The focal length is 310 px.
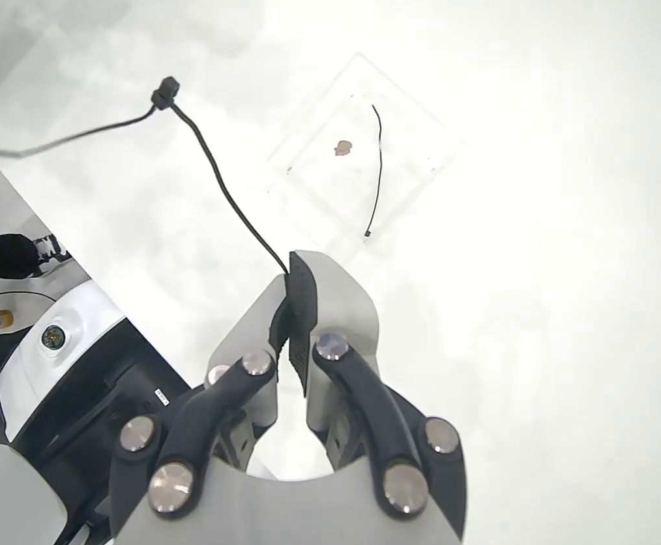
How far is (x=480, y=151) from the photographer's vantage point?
24.4 cm

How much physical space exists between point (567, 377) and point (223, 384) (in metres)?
0.278

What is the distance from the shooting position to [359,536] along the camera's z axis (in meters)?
0.057

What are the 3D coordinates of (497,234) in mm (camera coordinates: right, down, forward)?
(125, -28, 250)

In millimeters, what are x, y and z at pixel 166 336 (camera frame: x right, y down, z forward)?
(-147, 58, 276)

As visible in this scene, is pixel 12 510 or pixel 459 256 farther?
pixel 12 510

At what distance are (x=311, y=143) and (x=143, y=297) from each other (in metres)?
0.200

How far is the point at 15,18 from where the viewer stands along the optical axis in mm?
250

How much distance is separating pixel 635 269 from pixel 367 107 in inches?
9.31

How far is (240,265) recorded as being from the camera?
26.8cm

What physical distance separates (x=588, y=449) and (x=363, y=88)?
0.334 metres

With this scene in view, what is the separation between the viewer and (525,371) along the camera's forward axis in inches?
10.19

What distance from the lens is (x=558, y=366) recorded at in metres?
0.256

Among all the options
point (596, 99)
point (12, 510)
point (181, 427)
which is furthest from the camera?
point (12, 510)

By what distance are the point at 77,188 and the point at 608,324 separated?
45.8 cm

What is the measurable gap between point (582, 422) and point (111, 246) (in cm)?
41.8

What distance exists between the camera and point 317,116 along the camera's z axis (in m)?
0.250

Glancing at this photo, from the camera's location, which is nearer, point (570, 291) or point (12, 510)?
point (570, 291)

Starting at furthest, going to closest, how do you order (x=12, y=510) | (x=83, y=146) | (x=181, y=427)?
(x=12, y=510), (x=83, y=146), (x=181, y=427)

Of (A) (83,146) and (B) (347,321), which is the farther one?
(A) (83,146)

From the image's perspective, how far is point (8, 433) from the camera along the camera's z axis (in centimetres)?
47.1

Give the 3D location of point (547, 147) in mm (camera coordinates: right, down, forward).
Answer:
(162, -92, 239)

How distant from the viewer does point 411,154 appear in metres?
0.248
